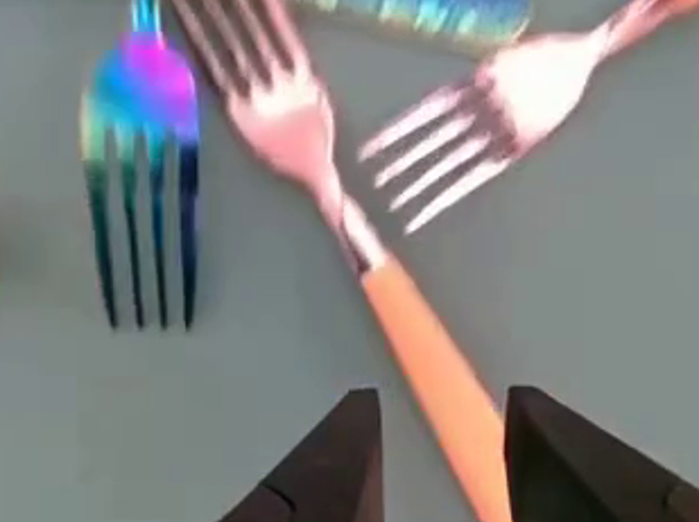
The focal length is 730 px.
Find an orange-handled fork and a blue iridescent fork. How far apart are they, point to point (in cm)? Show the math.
Orange-handled fork: pixel (238, 25), depth ≈ 17.6 cm
Blue iridescent fork: pixel (136, 105), depth ≈ 15.9 cm
Offset in the image plane ≈ 3.1 cm
Depth offset = 17.6 - 15.9 = 1.7 cm
Total distance = √(offset in the image plane² + depth offset²) = √(3.1² + 1.7²) = 3.5 cm
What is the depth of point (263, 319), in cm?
18.3
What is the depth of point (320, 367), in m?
0.185
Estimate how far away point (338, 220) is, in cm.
18.1
